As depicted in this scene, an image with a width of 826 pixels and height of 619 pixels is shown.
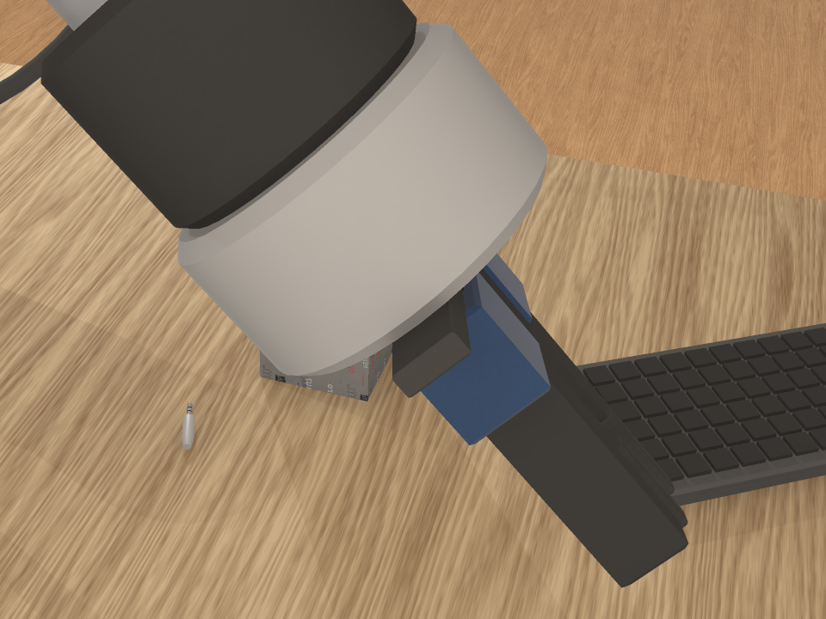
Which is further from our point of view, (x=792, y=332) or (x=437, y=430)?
(x=792, y=332)

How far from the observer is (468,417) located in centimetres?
27.6

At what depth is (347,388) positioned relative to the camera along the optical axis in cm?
83.4

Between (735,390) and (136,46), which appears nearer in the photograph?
(136,46)

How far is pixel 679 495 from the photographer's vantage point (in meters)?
0.76

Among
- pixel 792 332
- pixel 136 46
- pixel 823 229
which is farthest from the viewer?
pixel 823 229

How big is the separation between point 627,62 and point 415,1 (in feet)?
2.07

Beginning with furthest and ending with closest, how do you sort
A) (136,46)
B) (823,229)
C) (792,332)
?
(823,229) → (792,332) → (136,46)

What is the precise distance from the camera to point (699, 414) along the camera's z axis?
817 mm

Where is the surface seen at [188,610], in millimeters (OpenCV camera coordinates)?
(-121, 162, 687)

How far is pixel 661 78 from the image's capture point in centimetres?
316.2

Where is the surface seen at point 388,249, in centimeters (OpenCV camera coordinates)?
(-0.5, -1.2, 25.3)

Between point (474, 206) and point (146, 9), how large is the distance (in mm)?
74

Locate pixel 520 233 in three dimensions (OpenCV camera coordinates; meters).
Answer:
(0.086, -0.060, 1.016)

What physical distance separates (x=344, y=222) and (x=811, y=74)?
3.20m

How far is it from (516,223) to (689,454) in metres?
0.56

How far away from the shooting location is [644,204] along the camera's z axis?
3.488ft

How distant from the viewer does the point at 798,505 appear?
0.78m

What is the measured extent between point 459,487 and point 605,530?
1.574 feet

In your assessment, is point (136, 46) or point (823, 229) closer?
point (136, 46)

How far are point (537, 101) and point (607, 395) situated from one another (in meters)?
2.27

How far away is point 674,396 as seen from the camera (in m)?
0.83

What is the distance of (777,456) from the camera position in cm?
78.9
